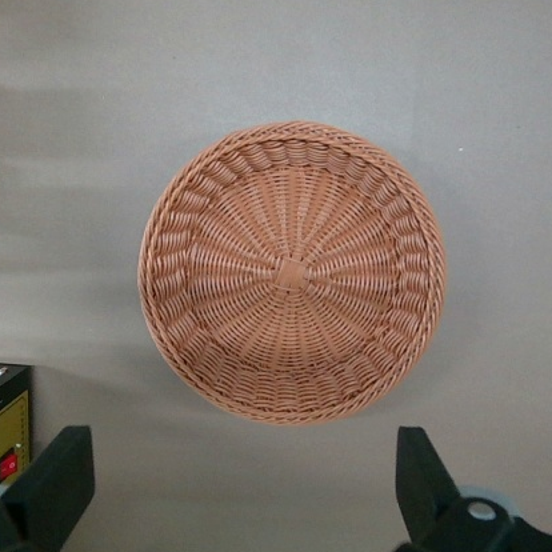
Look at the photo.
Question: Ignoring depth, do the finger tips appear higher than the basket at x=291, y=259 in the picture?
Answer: no

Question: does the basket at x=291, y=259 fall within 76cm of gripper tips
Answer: yes

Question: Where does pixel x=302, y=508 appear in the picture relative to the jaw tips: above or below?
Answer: below

